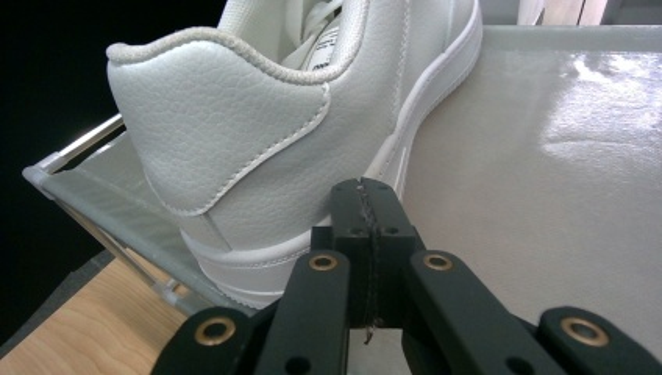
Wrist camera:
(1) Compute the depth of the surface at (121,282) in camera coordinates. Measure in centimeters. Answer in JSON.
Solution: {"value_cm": 41.1}
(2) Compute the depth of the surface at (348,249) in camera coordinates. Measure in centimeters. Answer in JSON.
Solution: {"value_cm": 8.0}
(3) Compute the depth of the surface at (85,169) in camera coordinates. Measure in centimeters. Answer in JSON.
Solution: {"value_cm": 25.0}
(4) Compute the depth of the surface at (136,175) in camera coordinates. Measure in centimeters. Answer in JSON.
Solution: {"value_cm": 22.9}
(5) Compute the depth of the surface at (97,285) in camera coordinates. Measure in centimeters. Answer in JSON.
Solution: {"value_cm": 41.6}
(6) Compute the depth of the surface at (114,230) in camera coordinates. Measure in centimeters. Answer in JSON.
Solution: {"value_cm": 18.5}
